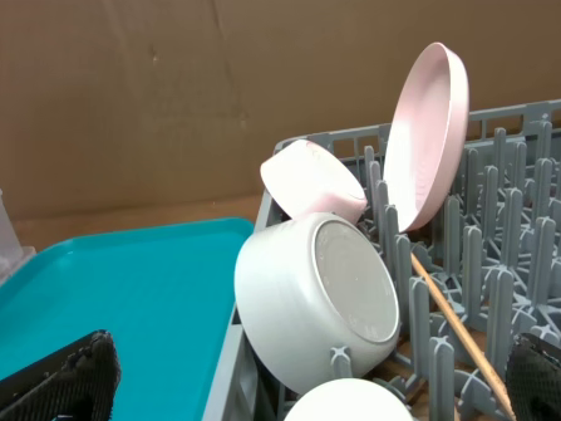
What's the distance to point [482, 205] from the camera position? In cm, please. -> Approximately 39.6 cm
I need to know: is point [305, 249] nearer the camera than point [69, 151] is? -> Yes
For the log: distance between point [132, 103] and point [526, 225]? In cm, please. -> Approximately 54.1 cm
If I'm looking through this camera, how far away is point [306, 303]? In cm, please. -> Approximately 21.4 cm
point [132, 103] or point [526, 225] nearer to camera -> Point [526, 225]
